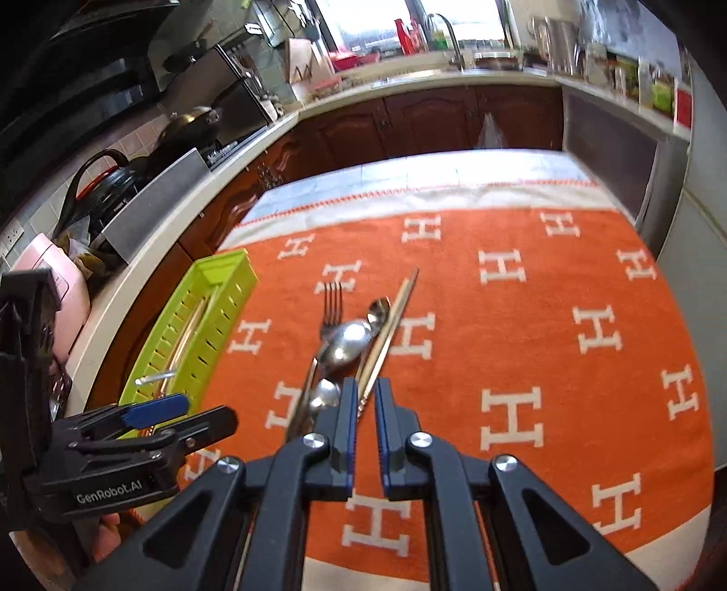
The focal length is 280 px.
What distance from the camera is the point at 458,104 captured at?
78.6 centimetres

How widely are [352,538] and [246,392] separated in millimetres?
164

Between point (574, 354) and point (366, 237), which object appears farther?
point (366, 237)

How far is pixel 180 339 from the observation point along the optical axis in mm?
320

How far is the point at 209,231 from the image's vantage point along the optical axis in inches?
21.41

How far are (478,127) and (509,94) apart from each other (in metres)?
0.20

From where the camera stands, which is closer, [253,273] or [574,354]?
[574,354]

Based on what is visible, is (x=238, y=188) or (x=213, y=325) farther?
(x=238, y=188)

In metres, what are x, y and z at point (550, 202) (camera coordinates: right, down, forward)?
(0.242, -0.144, 0.283)

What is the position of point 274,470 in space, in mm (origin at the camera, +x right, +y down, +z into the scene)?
(-24, 42, 64)

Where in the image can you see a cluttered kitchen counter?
[454,77]

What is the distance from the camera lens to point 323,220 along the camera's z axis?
391 mm

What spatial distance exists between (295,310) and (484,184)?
1.013 feet

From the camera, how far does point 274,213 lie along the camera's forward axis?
0.47 m

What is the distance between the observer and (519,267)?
0.781ft

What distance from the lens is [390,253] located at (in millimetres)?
302

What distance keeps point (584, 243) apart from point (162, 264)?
654mm

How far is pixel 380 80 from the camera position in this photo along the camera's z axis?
3.547 ft
